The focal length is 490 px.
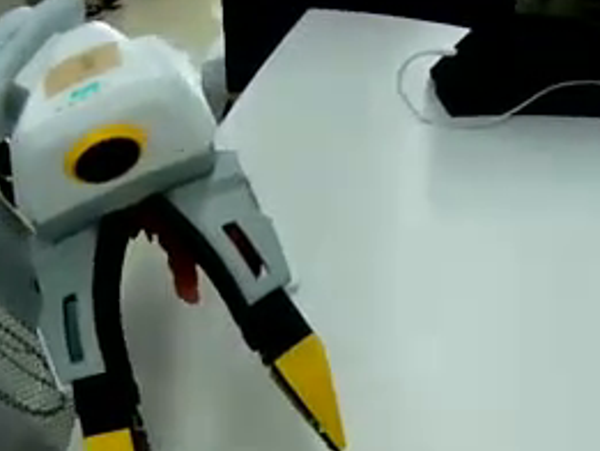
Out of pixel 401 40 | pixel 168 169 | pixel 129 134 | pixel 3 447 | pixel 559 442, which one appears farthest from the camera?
pixel 401 40

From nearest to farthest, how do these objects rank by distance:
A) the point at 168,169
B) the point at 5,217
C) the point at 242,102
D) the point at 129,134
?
the point at 129,134 → the point at 168,169 → the point at 5,217 → the point at 242,102

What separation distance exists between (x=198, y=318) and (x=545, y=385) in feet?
0.71

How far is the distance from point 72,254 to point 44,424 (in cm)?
22.8

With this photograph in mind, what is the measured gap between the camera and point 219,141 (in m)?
0.41

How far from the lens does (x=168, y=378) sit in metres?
0.27

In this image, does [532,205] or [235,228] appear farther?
[532,205]

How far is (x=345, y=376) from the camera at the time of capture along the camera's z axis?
26.0 centimetres

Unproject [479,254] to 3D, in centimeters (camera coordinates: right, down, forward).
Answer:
(12.1, 1.7, 31.4)

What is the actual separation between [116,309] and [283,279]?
0.244 ft

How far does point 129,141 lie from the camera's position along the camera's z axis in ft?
0.50

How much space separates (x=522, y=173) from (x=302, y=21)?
34.9 cm

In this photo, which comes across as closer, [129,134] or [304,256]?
[129,134]

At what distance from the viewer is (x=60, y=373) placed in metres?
0.17

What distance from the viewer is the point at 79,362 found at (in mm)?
171

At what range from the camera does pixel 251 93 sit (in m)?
0.46

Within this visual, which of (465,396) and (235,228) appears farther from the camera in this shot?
(465,396)

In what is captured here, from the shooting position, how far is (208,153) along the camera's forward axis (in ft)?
0.62

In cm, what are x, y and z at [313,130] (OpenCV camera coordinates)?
(0.9, -8.2, 41.4)

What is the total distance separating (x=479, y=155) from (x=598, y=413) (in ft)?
0.76

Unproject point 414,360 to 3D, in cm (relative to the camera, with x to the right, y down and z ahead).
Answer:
(6.5, 7.6, 26.3)

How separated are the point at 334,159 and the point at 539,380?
8.95 inches

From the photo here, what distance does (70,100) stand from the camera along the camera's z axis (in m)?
0.14
